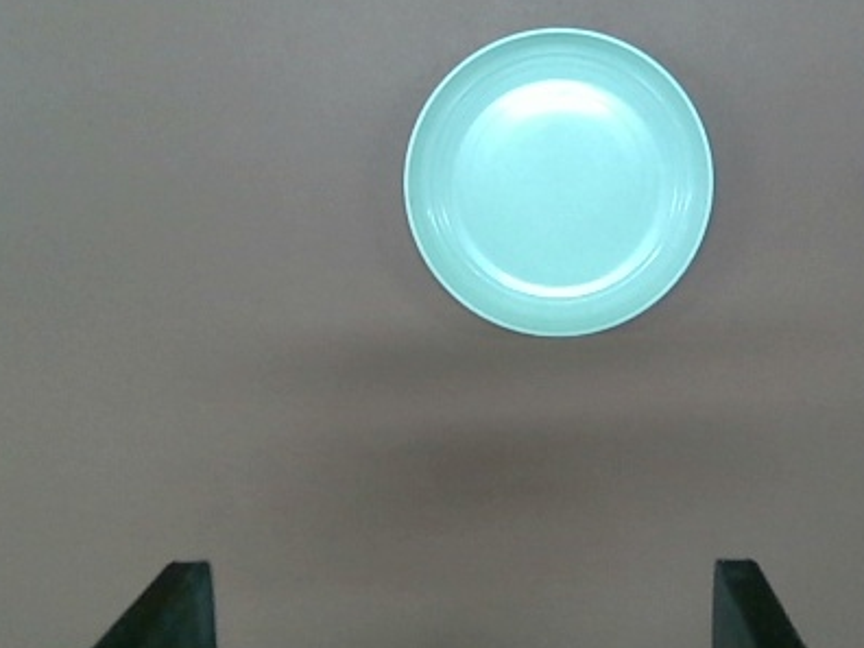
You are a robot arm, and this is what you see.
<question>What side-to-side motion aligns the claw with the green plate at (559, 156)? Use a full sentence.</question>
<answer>I need to move sideways to line up with the green plate, and the move is 3.6 cm to the right.</answer>
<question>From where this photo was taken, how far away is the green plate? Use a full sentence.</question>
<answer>Along the camera's viewing axis, the green plate is 56.1 cm out.</answer>
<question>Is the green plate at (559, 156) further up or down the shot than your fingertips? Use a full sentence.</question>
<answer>In the shot, the green plate at (559, 156) appears further up.</answer>
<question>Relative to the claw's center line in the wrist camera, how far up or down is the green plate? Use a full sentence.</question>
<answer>The end-effector-frame vertical offset from the gripper line to the green plate comes out to 9.5 cm up.</answer>
